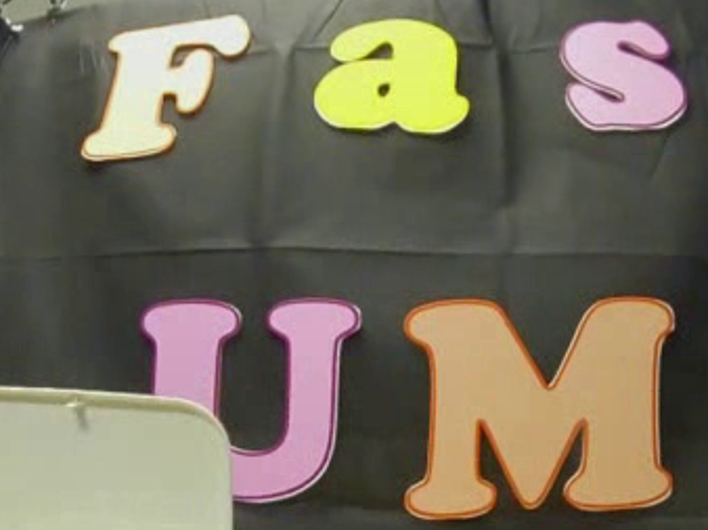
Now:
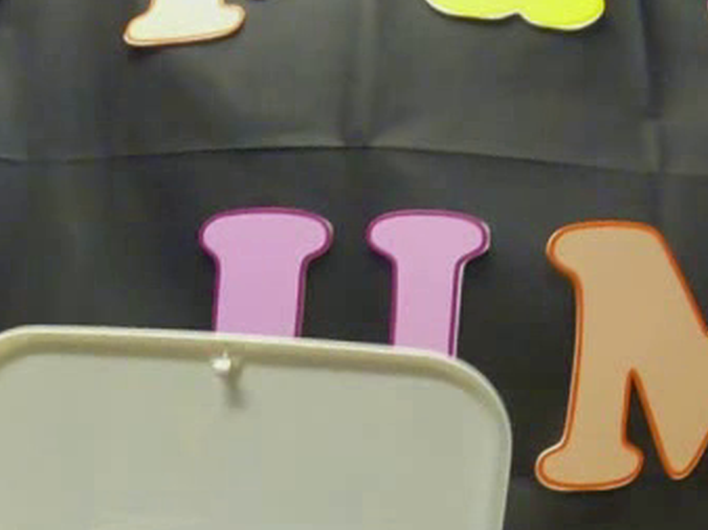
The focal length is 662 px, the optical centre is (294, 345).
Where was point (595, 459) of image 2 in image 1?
[454, 494]
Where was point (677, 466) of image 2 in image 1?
[529, 498]
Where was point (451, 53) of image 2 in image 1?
[339, 161]
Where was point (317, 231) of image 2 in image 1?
[229, 318]
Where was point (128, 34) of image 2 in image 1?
[85, 150]
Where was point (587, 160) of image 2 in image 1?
[447, 247]
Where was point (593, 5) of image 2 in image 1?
[459, 108]
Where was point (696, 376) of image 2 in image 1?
[540, 423]
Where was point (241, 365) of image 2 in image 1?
[90, 406]
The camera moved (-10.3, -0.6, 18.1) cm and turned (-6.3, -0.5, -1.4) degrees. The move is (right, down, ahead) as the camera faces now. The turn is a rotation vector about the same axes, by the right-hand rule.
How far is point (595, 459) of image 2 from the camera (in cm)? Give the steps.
Match in image 1: (454, 494)
Lens distortion: too large to triangulate
Depth by eye ≈ 62.1 cm
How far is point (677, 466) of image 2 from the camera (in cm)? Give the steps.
Match in image 1: (529, 498)
Lens distortion: too large to triangulate
Depth by eye ≈ 59.9 cm
